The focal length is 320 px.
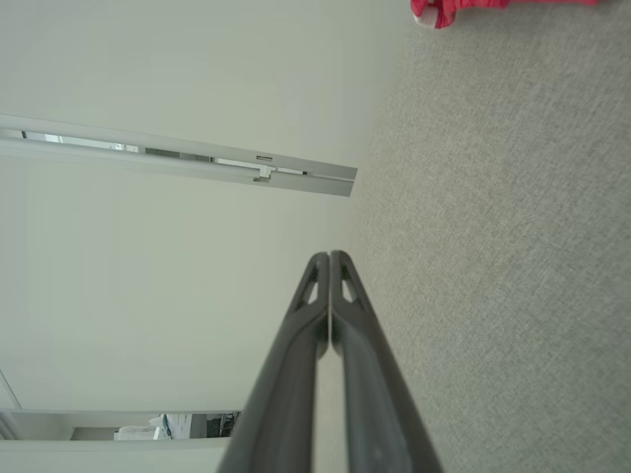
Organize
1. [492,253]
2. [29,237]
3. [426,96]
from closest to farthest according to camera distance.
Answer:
[492,253] < [426,96] < [29,237]

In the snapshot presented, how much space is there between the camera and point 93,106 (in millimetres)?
653

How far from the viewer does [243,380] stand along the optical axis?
116.5cm

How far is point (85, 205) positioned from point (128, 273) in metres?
0.21

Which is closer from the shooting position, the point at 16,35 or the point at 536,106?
the point at 536,106

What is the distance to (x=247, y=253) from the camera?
87.4 centimetres

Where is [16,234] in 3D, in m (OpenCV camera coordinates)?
(-0.743, -0.004, 0.785)

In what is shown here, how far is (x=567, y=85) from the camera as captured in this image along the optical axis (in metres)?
0.15

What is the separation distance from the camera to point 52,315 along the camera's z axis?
92.9 centimetres

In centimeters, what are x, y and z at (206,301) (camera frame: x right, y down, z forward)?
(-31.9, 19.0, 95.1)

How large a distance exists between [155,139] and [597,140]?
0.75 meters

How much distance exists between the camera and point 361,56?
64.4 centimetres

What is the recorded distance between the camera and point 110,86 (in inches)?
25.04

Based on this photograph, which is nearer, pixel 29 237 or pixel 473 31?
pixel 473 31

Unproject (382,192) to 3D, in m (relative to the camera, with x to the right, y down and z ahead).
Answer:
(0.070, -0.046, 0.343)

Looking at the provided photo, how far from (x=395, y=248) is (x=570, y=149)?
0.17 metres

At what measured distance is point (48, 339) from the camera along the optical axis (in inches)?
38.41

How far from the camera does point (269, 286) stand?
0.94 m

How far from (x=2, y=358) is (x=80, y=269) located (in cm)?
50.4

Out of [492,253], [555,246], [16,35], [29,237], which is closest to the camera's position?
[555,246]

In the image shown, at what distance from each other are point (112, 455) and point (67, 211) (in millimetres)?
806

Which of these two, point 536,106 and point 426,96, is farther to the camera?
point 426,96

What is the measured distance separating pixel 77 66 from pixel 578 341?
83.5cm
